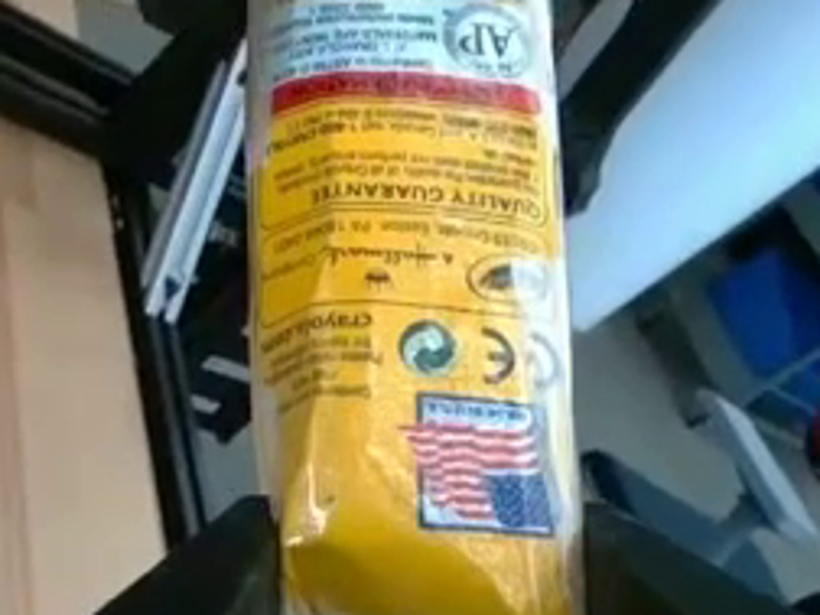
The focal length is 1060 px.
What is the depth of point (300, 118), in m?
0.118
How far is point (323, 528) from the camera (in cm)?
10.3
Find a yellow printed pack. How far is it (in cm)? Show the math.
Location: (401, 92)
Endpoints: (256, 316), (564, 299)
Span in pixels = sqrt((564 - 256)^2 + (316 - 299)^2) = 308 px
Actual span ≈ 3.3 cm
Distance = focal length * actual span / span in pixels = 1060 * 3.3 / 308 = 11.4 cm
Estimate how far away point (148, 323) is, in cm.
55.1
